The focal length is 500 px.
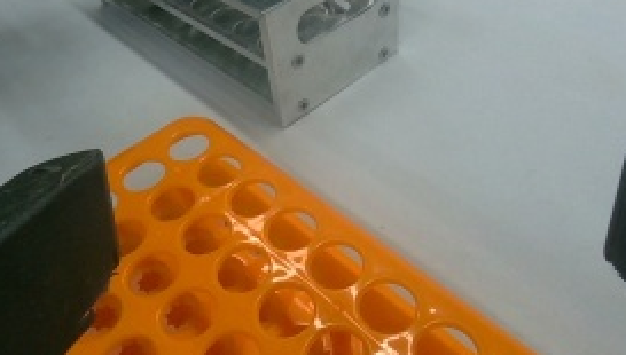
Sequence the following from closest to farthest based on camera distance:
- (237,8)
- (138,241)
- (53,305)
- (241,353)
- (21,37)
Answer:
(53,305)
(241,353)
(138,241)
(237,8)
(21,37)

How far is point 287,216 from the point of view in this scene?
184 millimetres

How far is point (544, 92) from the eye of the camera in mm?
288

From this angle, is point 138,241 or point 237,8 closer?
point 138,241

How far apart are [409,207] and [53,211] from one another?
0.19 m

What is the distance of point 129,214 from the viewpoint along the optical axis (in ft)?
0.63

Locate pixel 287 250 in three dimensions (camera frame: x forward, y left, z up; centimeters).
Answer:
(17.9, 0.9, -2.6)

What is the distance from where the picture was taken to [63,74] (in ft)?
1.16

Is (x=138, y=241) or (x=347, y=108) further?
(x=347, y=108)

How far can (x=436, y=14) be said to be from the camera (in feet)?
1.18

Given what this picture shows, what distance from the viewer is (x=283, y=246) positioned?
0.587 feet

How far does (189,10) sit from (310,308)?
216 mm

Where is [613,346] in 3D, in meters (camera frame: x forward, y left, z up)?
(0.185, -0.113, -0.064)

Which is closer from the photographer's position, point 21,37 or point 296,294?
point 296,294

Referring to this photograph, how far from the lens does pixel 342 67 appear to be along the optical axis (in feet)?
0.98

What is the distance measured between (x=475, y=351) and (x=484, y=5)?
0.29 meters

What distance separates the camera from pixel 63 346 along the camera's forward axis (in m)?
0.07

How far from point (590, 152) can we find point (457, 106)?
0.244 ft

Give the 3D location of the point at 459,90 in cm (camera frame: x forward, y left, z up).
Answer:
(29.8, -8.9, 5.3)

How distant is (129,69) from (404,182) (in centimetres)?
21.4

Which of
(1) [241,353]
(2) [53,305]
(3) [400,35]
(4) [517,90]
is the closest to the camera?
(2) [53,305]

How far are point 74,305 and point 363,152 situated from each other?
0.21 meters

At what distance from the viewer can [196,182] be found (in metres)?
0.20
